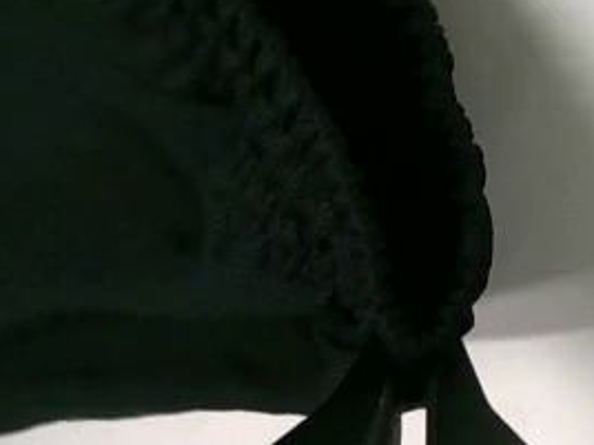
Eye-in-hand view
the spot at pixel <315, 286> depth:
19 centimetres
the spot at pixel <191, 306> depth:
23 centimetres
viewer distance to the spot at pixel <189, 138>:
21 centimetres
the spot at pixel <171, 295> range from camera:
24 centimetres
3D dist the spot at pixel <171, 295> to the spot at pixel <298, 271>:
5 centimetres
farthest of the spot at pixel <584, 246> and the spot at pixel <207, 333>:
The spot at pixel <207, 333>
